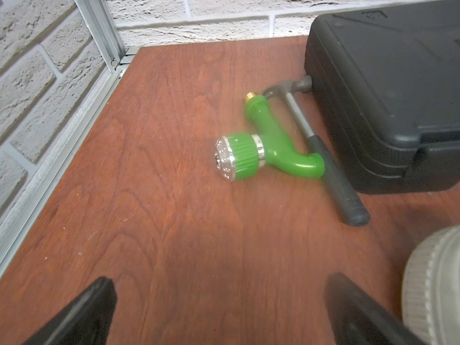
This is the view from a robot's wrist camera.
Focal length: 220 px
The green hose fitting at [243, 151]: offset from the fingertips, in the hand frame?
=> Right: 18 mm, up: 6 mm and forward: 107 mm.
gripper-frame offset to the black plastic case at [427, 75]?
=> Right: 152 mm, up: 63 mm and forward: 110 mm.
Where does the hammer at [343, 194] sit, left or right, with respect to the gripper?
=> Right.
Suppose you drive the end effector forward by 40 mm. Would you still come up short of the hammer at [343, 194]?
=> Yes.
